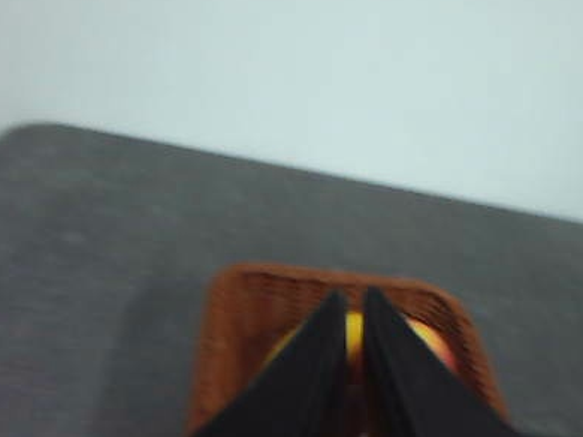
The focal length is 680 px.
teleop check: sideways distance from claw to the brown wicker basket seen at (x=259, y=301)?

About 7.1 cm left.

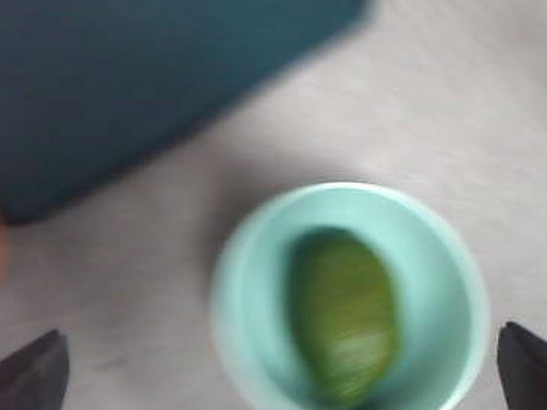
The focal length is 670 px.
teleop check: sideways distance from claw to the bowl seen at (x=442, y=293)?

About 7.5 cm right.

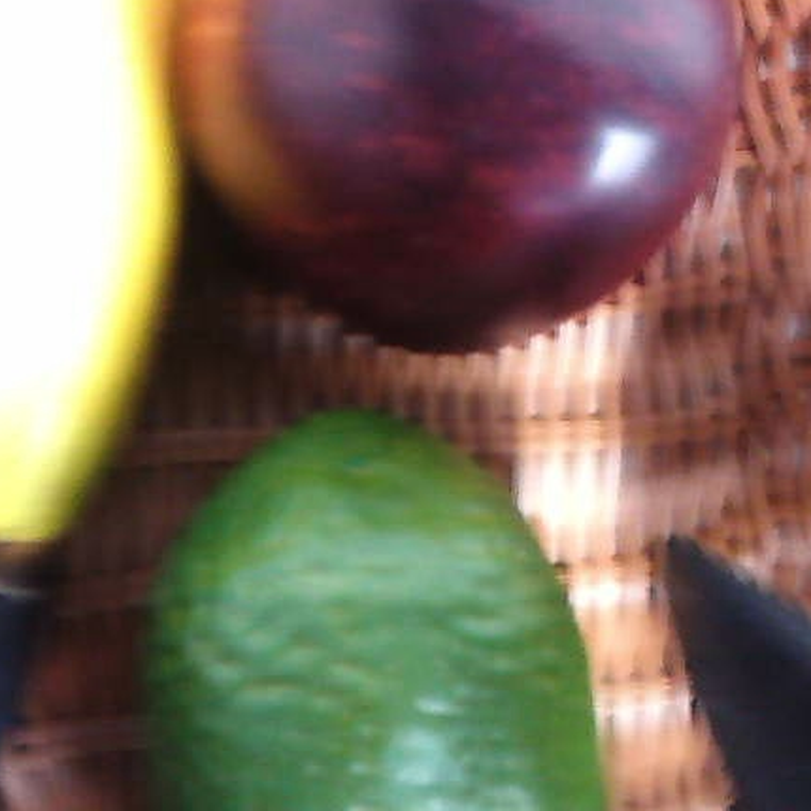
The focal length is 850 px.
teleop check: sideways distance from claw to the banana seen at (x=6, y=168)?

About 4.0 cm left.

